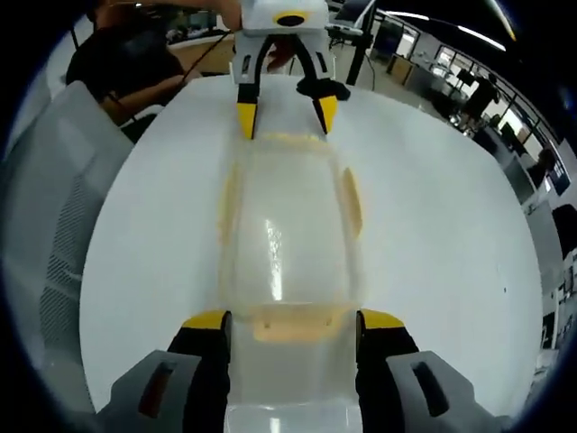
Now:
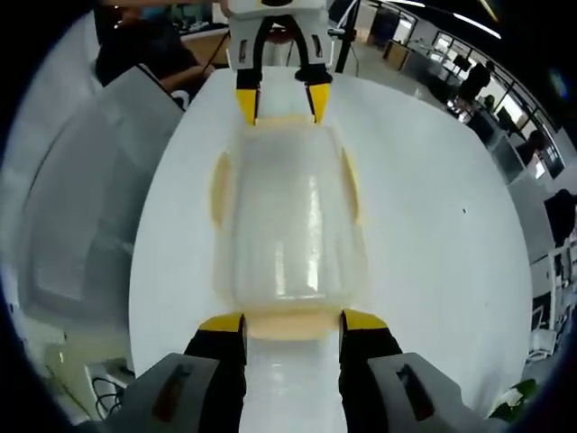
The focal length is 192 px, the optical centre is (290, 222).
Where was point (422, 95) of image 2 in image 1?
[425, 110]
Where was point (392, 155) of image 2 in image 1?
[443, 229]
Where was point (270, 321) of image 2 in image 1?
moved
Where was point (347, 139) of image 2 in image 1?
[384, 207]
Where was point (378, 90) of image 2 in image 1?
[405, 112]
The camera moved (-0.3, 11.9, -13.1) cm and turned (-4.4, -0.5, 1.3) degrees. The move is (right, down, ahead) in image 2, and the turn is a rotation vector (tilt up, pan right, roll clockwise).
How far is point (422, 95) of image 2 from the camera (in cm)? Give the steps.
In image 1: (425, 110)
Lens distortion: too large to triangulate
Depth ≈ 241.3 cm
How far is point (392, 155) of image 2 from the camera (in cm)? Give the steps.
In image 1: (443, 229)
Lens distortion: too large to triangulate
Depth ≈ 31.4 cm
